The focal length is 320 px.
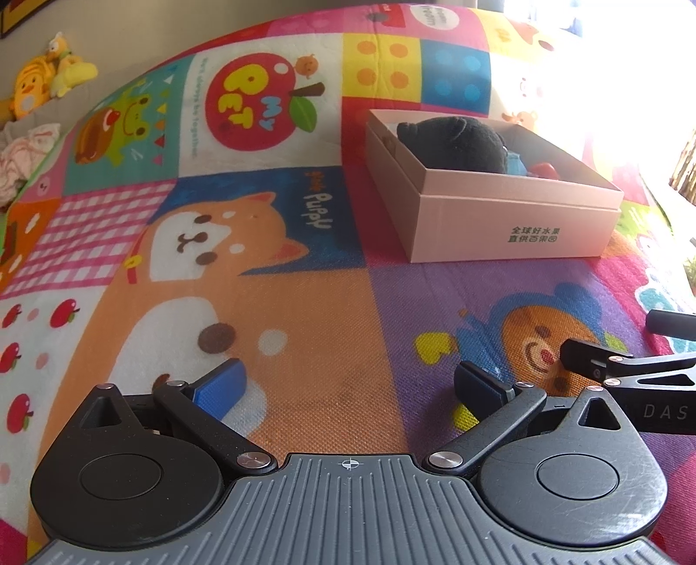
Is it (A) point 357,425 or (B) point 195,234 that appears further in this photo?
(B) point 195,234

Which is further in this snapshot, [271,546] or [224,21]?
[224,21]

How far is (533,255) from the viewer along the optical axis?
8.99 inches

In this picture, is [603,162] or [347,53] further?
[603,162]

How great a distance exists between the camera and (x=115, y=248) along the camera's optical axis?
0.241 m

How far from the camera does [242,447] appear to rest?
66 mm

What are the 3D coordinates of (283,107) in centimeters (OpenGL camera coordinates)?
(-7.7, 21.5, -34.1)

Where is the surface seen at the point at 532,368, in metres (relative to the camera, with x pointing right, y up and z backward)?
(0.103, -0.046, -0.157)

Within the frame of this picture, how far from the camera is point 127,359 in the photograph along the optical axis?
156 mm

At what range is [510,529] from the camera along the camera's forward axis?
0.037 metres

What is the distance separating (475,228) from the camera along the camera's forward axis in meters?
0.206

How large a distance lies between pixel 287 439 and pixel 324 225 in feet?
0.578

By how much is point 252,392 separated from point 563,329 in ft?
0.624

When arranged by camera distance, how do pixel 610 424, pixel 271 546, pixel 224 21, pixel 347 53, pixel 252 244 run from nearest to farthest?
1. pixel 271 546
2. pixel 610 424
3. pixel 252 244
4. pixel 347 53
5. pixel 224 21

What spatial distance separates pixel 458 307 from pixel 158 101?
1.386 feet

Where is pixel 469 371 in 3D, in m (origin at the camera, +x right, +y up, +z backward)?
(0.051, -0.036, -0.127)

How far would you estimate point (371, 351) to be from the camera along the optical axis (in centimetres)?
16.8

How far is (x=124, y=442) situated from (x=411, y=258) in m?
0.197

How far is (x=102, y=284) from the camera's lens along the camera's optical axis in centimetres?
20.3

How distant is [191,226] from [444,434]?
256 mm

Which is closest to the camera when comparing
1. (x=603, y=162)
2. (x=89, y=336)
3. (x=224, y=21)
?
(x=89, y=336)

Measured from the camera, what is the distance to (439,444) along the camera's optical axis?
0.128 metres

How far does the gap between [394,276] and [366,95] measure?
10.30 inches
